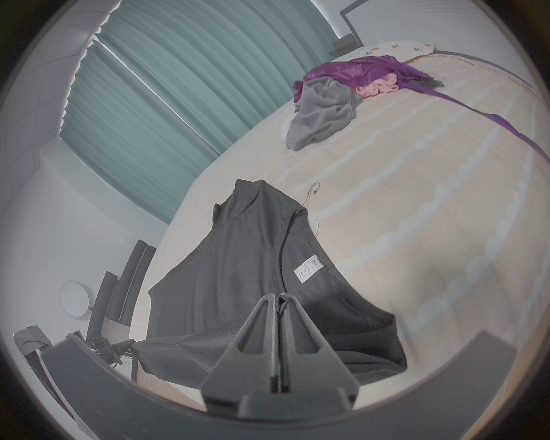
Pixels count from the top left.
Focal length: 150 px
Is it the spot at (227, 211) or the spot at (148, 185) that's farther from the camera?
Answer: the spot at (148, 185)
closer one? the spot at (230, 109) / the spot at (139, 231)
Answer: the spot at (230, 109)
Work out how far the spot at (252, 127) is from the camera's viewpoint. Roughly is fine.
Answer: 1.3 m
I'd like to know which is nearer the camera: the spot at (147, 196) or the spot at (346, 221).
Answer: the spot at (346, 221)
